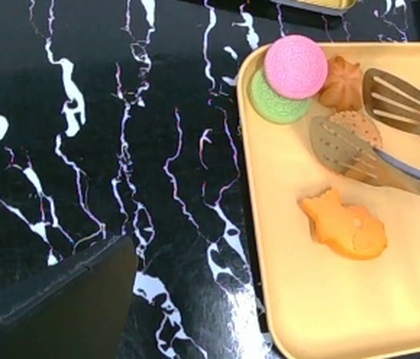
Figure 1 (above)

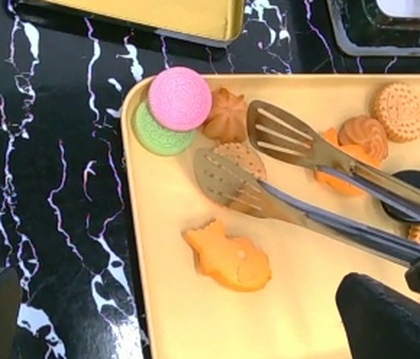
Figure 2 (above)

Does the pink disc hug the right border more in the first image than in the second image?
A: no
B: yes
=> B
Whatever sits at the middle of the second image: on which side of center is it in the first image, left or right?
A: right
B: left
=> A
